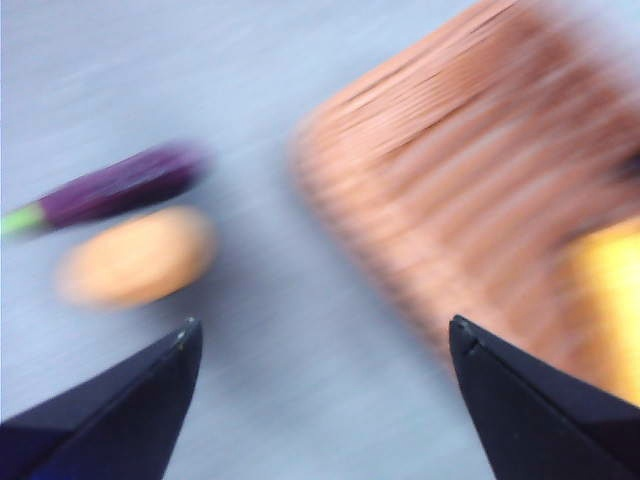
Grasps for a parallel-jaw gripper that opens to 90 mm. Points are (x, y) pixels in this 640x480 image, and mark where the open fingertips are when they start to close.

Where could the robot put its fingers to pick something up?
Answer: [[70, 179], [105, 250]]

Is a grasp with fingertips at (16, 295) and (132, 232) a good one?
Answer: No

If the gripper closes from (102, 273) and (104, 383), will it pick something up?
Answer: No

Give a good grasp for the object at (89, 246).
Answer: [[84, 297], [199, 240]]

